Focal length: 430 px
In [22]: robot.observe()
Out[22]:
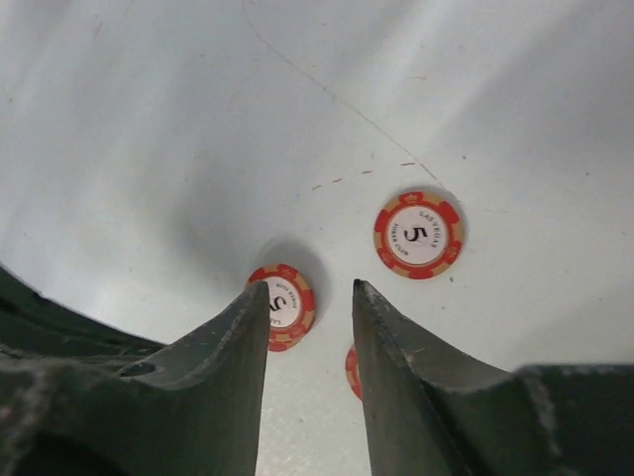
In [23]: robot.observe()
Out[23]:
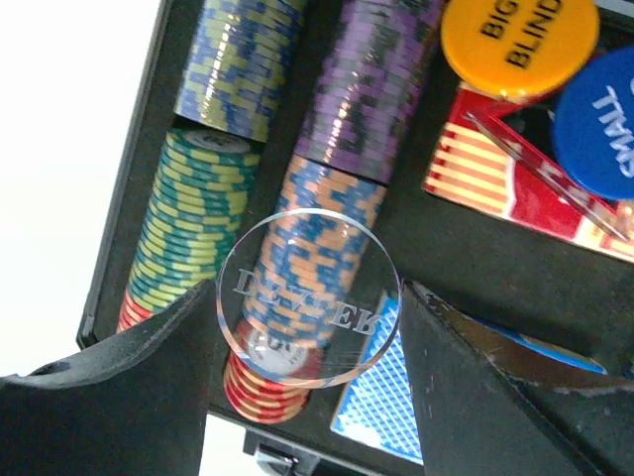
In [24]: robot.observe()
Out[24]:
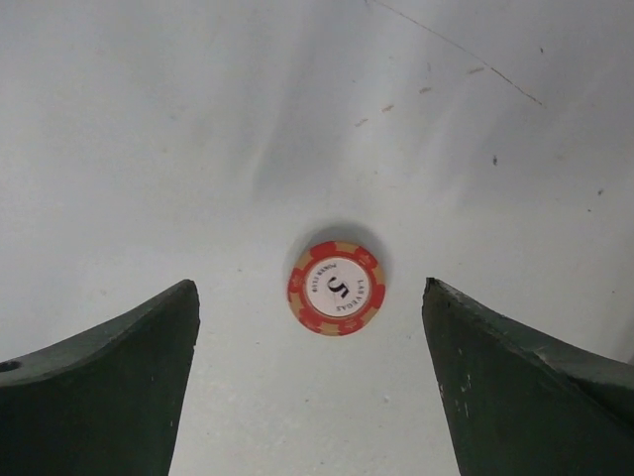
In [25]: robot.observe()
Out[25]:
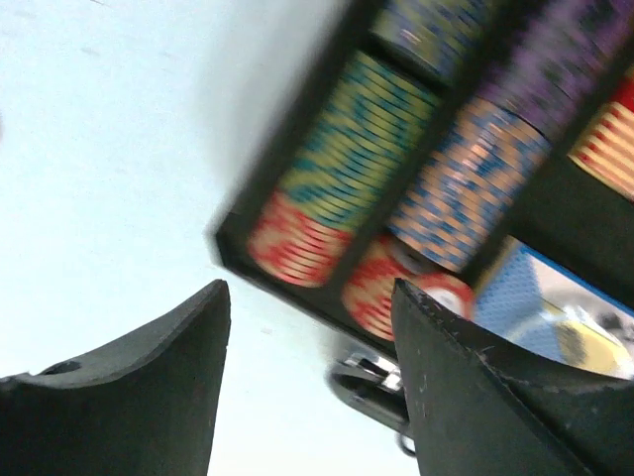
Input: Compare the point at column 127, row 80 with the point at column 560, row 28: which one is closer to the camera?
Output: The point at column 560, row 28
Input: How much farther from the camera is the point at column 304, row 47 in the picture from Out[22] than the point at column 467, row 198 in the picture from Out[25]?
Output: 1.1 in
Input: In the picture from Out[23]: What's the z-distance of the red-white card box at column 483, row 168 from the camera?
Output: 6.2 in
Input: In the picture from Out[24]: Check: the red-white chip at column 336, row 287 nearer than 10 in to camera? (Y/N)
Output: Y
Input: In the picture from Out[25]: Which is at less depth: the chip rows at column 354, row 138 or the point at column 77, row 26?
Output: The chip rows at column 354, row 138
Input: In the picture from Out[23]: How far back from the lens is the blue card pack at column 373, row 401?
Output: 6.8 in
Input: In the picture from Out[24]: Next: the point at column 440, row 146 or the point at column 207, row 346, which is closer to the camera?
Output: The point at column 440, row 146
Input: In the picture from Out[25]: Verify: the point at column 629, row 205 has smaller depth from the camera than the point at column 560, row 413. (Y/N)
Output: N
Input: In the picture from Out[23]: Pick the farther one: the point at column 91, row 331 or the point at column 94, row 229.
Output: The point at column 94, row 229
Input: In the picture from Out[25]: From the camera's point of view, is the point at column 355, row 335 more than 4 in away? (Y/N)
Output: Y
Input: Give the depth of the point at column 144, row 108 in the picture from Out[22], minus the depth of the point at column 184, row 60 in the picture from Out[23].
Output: 3.1 in
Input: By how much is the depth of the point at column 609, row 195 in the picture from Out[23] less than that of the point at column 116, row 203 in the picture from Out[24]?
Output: 1.5 in
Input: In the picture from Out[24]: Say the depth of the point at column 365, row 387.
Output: 7.7 in
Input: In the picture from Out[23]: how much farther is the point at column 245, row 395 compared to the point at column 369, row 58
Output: 1.2 in
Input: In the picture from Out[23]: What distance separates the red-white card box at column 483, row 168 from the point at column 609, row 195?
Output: 1.6 in
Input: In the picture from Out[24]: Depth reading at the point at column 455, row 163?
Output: 6.6 in
